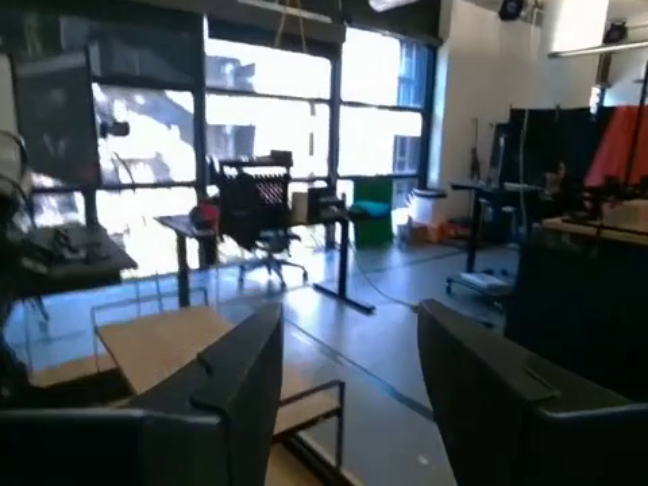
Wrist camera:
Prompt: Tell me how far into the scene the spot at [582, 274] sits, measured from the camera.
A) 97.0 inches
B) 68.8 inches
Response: A

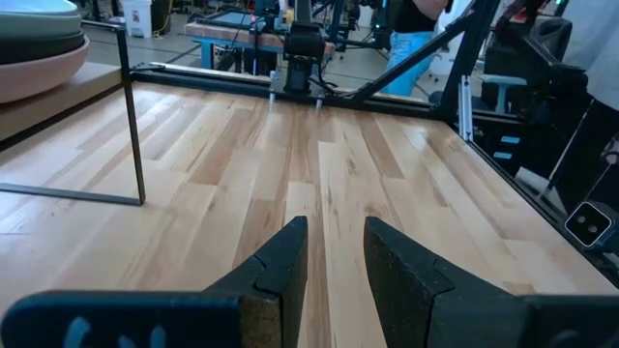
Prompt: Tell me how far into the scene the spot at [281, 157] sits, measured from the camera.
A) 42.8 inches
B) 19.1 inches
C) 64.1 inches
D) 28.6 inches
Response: B

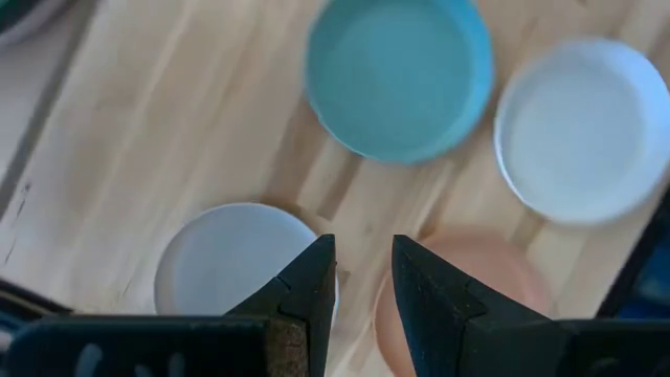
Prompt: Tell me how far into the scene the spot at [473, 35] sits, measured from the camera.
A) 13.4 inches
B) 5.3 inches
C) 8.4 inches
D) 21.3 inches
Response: A

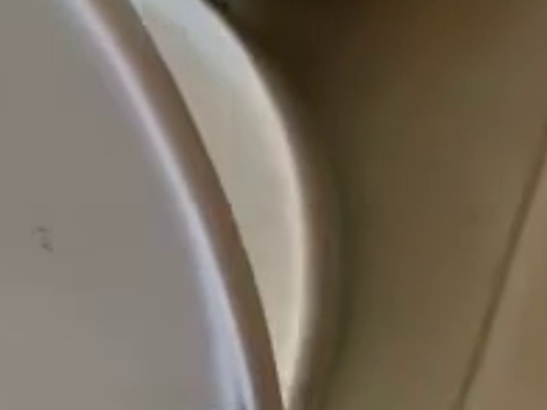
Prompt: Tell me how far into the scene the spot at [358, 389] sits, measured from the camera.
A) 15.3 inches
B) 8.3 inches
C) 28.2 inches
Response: A

